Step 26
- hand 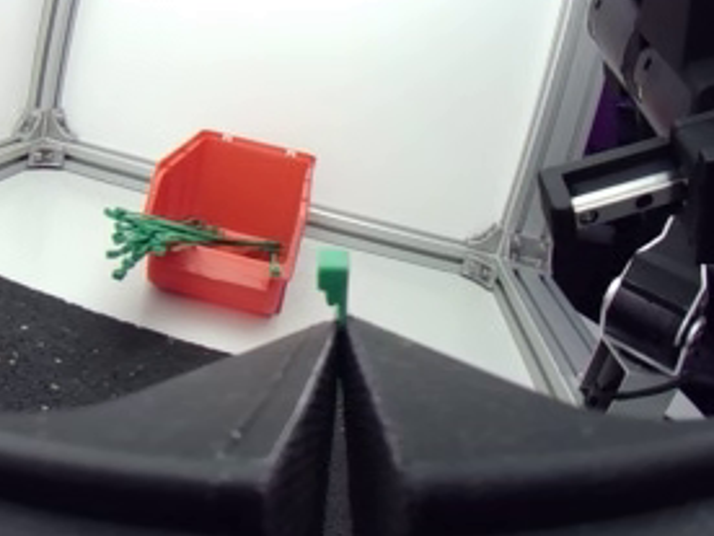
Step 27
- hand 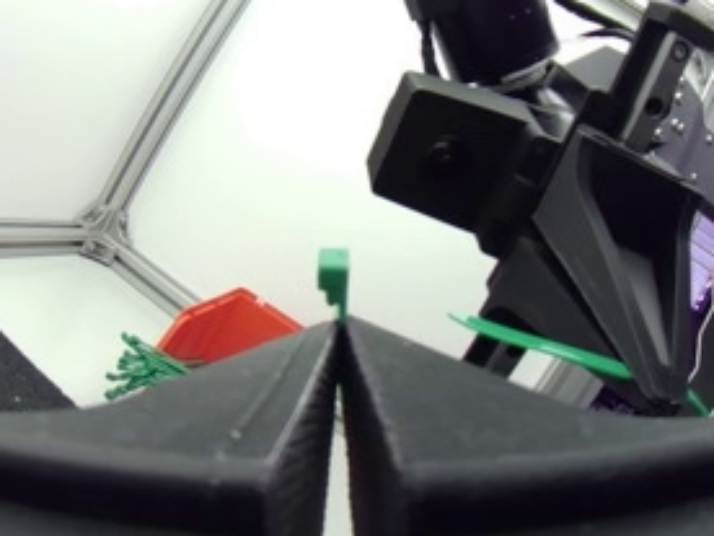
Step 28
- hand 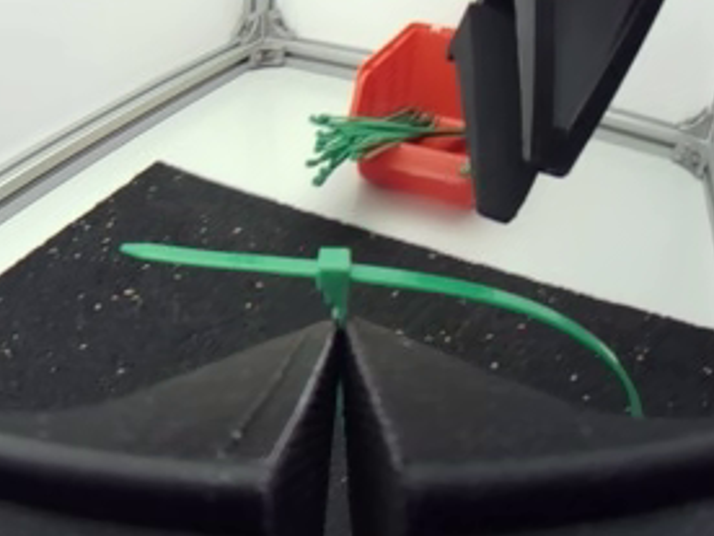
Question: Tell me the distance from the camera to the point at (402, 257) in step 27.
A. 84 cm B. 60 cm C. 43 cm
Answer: A. 84 cm

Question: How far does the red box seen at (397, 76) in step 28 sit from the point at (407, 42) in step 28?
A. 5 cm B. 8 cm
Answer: A. 5 cm

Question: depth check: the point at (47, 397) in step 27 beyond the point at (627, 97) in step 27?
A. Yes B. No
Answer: A. Yes

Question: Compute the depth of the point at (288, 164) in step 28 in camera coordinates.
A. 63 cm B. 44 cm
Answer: A. 63 cm

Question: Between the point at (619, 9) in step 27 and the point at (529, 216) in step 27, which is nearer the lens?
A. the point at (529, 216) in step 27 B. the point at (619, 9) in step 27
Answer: A. the point at (529, 216) in step 27

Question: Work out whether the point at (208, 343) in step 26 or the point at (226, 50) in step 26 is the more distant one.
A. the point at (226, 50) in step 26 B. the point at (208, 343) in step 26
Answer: A. the point at (226, 50) in step 26

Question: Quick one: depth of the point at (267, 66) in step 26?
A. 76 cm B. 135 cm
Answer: A. 76 cm

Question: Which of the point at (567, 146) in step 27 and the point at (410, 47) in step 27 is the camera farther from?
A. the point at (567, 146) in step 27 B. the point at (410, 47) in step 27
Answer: B. the point at (410, 47) in step 27

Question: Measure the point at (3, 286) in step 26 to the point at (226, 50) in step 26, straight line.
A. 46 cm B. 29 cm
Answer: A. 46 cm

